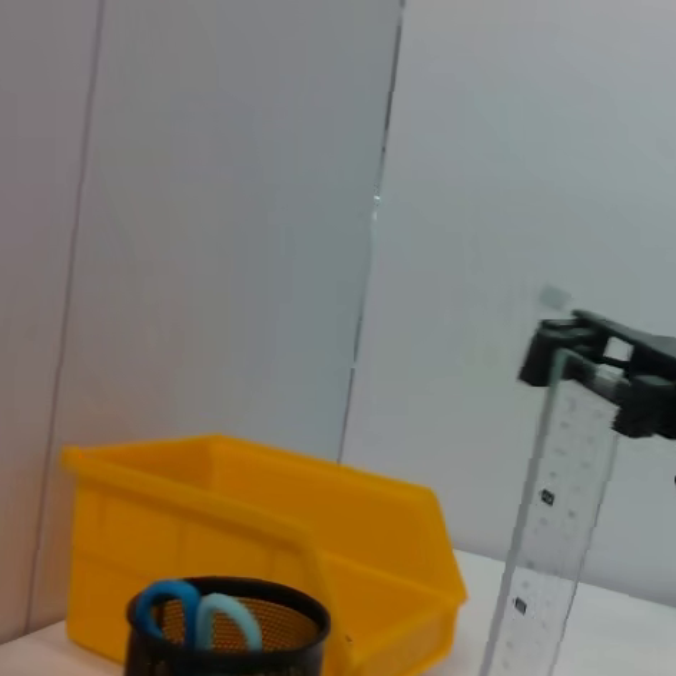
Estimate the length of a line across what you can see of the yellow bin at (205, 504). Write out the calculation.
Actual span ≈ 24.1 cm
Opposite edges: (73, 536), (462, 585)
Apparent span = √((462 − 73)² + (585 − 536)²) = 392 px
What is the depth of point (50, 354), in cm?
53.9
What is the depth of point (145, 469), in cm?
57.8
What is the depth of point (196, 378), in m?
0.679
